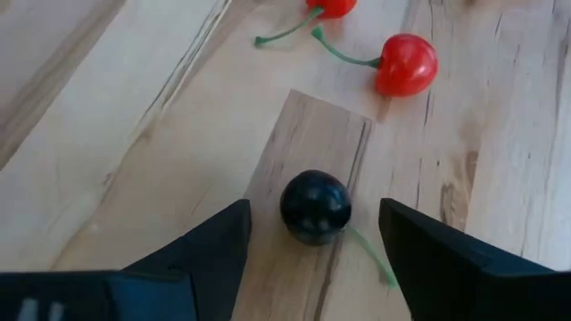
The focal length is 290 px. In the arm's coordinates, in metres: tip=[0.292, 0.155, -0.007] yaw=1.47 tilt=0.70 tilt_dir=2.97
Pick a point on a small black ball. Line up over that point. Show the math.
Small black ball: at (316, 201)
Where the gripper would land: (319, 210)
Offset right in the picture: about -0.003 m
Offset up in the picture: about 0.001 m
Picture right, in the arm's axes = (cos(yaw), sin(yaw)) = (cos(1.47), sin(1.47)) = (0.101, 0.995)
Picture up, in the arm's axes = (-sin(yaw), cos(yaw)) = (-0.995, 0.101)
Move = offset right * picture right + offset up * picture up = -0.003 * (0.101, 0.995) + 0.001 * (-0.995, 0.101) = (-0.001, -0.003) m
Target = tip + move = (0.292, 0.155) + (-0.001, -0.003) = (0.291, 0.152) m
Length of the move = sqrt((-0.001)^2 + (-0.003)^2) = 0.003 m
Already lined up (within 0.02 m)? 0.003 < 0.02, so yes
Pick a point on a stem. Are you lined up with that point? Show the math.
Stem: at (314, 14)
Where the gripper would land: (319, 210)
Offset right in the picture: about 0.000 m
Offset up in the picture: about 0.089 m
Picture right, in the arm's axes = (cos(yaw), sin(yaw)) = (cos(1.47), sin(1.47)) = (0.101, 0.995)
Picture up, in the arm's axes = (-sin(yaw), cos(yaw)) = (-0.995, 0.101)
Move = offset right * picture right + offset up * picture up = 0.000 * (0.101, 0.995) + 0.089 * (-0.995, 0.101) = (-0.089, 0.009) m
Target = tip + move = (0.292, 0.155) + (-0.089, 0.009) = (0.203, 0.164) m
Length of the move = sqrt((-0.089)^2 + 0.009^2) = 0.089 m
Lined up (within 0.02 m)? 0.089 >= 0.02, so no
